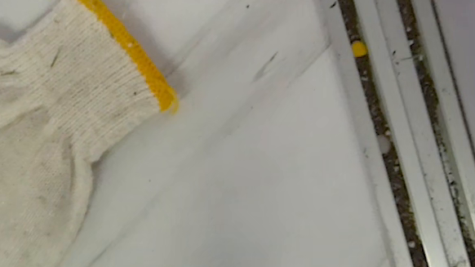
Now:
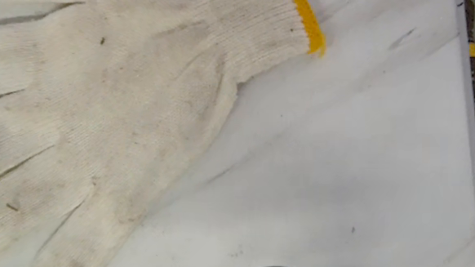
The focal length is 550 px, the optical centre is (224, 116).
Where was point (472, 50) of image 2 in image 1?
[358, 49]
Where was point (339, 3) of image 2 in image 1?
[187, 47]
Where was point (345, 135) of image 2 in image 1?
[222, 186]
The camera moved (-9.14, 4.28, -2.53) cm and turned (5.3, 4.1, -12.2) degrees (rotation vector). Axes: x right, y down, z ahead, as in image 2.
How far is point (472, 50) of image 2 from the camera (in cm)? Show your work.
Same point in image 1: (358, 49)
Lens distortion: small, but non-square pixels can throw off triangulation
Estimated depth ≈ 31.6 cm
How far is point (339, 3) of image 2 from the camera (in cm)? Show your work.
Same point in image 1: (187, 47)
Lens distortion: small, but non-square pixels can throw off triangulation
Estimated depth ≈ 28.7 cm
